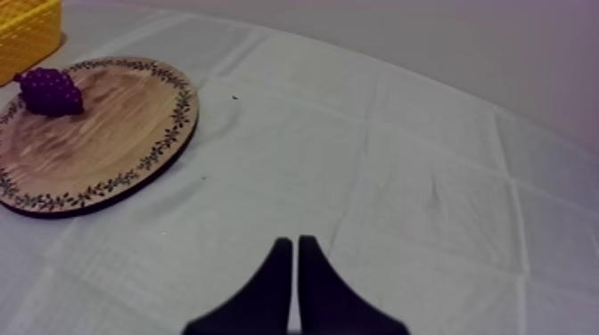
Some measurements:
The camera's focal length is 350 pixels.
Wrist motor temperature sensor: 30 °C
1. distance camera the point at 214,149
Around 355 mm
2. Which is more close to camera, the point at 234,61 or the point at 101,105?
The point at 101,105
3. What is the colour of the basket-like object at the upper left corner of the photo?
Yellow
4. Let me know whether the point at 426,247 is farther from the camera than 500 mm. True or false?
False
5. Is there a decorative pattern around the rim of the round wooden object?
Yes, there is
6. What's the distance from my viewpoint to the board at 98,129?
Around 330 mm
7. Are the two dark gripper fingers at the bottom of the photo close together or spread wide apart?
The tips of the two gripper fingers are close together.
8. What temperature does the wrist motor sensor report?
The wrist motor sensor reports a temperature of 30 °C.
